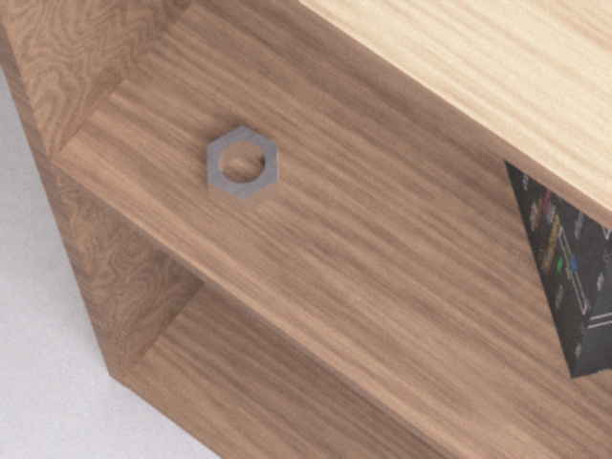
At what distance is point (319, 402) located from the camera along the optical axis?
99.5cm

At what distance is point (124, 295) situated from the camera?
0.925 meters

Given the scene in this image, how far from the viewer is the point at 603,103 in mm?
475

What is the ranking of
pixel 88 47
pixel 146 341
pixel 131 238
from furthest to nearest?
1. pixel 146 341
2. pixel 131 238
3. pixel 88 47

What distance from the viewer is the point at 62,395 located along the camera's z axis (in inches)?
39.72

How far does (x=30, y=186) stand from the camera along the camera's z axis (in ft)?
3.451

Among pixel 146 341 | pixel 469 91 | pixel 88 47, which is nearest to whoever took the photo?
pixel 469 91

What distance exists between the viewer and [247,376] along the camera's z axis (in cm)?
100.0

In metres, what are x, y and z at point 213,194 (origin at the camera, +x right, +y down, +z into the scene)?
(-0.034, -0.013, 0.748)

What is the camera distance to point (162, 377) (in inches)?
39.41

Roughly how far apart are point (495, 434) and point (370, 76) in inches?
5.79

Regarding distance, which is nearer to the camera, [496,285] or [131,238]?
[496,285]

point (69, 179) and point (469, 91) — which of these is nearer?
point (469, 91)

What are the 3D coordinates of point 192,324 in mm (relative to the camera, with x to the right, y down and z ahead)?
(-56, 47, 1011)

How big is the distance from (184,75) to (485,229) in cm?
12.9

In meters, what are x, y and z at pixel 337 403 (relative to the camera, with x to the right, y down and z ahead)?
(0.015, 0.085, 0.994)

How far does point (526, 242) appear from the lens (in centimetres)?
74.3

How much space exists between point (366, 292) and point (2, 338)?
33.4 centimetres

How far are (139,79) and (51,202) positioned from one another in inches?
2.71

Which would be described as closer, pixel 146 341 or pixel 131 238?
pixel 131 238

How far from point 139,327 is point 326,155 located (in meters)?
0.242

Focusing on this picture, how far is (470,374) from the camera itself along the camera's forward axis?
72.5 centimetres

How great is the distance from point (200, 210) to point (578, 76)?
293 mm
